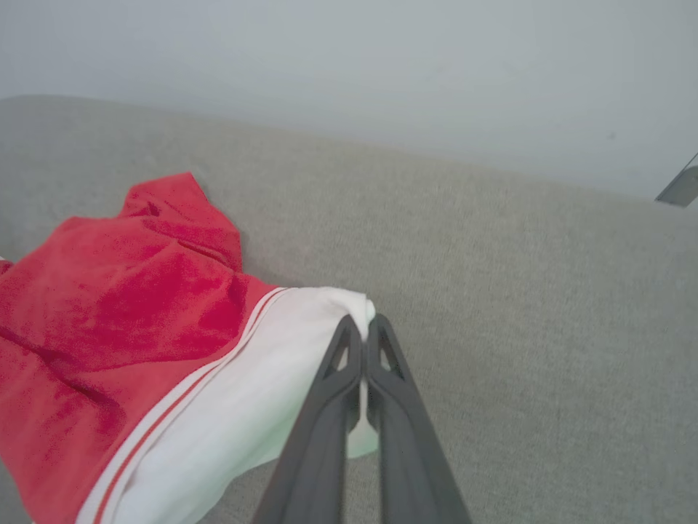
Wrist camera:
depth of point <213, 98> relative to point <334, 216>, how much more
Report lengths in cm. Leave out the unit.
24.3
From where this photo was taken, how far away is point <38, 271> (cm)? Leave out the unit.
24.6
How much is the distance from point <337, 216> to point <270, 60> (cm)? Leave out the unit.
29.7
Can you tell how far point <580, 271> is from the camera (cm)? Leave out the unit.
28.6
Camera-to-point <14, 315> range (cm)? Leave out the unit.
24.0
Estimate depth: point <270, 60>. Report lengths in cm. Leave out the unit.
48.8
